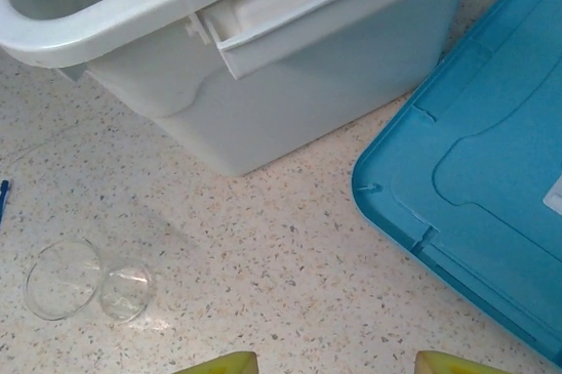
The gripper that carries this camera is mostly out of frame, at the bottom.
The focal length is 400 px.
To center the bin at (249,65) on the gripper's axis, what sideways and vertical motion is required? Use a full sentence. The sideways and vertical offset from the gripper's axis to the bin at (249,65) is 3.1 cm left and 5.9 cm up.
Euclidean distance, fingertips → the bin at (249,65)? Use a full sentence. The bin sits 10.9 cm from the gripper's fingertips.
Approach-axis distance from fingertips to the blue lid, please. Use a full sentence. In the gripper's forward direction, the gap from the tips to the blue lid measures 19.0 cm.
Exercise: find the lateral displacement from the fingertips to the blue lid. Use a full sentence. To line the gripper up with the blue lid, it needs to move 12.1 cm right.
